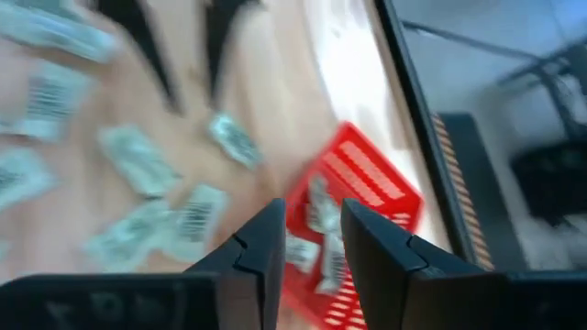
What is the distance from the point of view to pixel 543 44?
8.532ft

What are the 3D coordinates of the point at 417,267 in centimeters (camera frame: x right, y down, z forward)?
(2.6, 2.1, 6.0)

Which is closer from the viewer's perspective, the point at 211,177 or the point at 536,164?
the point at 211,177

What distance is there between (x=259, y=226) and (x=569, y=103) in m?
3.030

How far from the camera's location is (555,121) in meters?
2.447

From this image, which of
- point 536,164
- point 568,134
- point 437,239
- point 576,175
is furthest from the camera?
point 568,134

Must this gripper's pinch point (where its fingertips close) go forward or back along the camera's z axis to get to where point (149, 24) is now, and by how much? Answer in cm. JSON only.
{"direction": "forward", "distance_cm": 5.0}

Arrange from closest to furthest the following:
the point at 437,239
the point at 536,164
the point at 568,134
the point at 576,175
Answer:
the point at 437,239
the point at 576,175
the point at 536,164
the point at 568,134

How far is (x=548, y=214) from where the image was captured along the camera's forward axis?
205.5 centimetres

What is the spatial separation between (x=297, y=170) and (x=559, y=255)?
272.6 centimetres

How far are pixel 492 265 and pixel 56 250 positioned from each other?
6.846ft

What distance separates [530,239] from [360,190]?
2348 mm

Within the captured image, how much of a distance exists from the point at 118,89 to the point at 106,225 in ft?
0.344

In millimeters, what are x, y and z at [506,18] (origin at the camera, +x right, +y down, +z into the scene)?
(1845, -1246, 2535)

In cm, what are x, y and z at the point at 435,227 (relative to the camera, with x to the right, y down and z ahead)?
(17.5, 7.8, 36.2)

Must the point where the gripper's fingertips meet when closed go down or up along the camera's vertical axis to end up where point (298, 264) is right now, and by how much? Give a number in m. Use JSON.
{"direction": "down", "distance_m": 0.065}

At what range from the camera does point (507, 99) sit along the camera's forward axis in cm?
237.9

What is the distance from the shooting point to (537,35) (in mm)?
2612

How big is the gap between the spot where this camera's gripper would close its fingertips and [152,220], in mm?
153

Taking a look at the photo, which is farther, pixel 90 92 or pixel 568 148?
pixel 568 148

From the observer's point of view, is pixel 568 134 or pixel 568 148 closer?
pixel 568 148

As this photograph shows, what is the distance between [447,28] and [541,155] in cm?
113.5

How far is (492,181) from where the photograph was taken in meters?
1.965

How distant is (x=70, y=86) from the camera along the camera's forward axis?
0.694 feet

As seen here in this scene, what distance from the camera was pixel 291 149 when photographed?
293 mm

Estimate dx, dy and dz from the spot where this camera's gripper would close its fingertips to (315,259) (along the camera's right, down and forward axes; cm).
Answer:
(1.0, 6.5, 15.0)

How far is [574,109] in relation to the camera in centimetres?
219.8
